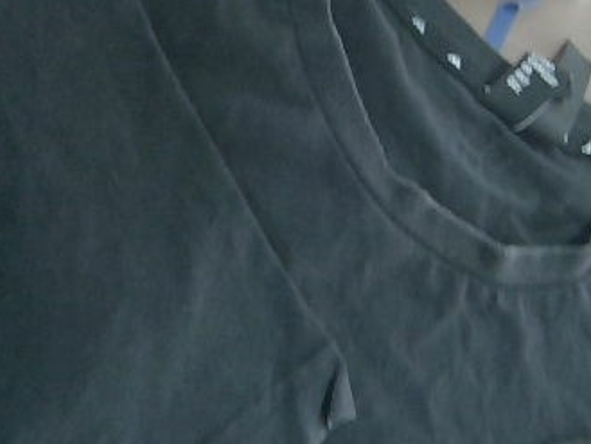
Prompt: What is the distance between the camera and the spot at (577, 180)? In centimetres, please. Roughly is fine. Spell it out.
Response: Thirty-four centimetres

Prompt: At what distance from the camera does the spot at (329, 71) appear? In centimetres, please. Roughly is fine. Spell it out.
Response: Twenty-eight centimetres

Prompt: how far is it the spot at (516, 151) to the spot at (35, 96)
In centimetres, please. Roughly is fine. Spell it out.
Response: Eighteen centimetres

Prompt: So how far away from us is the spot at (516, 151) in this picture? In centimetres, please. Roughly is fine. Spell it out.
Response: Thirty-two centimetres

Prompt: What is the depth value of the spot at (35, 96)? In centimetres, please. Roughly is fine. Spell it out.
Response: Twenty-three centimetres

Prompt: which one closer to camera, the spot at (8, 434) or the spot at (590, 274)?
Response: The spot at (8, 434)

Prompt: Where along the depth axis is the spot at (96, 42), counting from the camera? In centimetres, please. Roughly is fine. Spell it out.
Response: Twenty-four centimetres

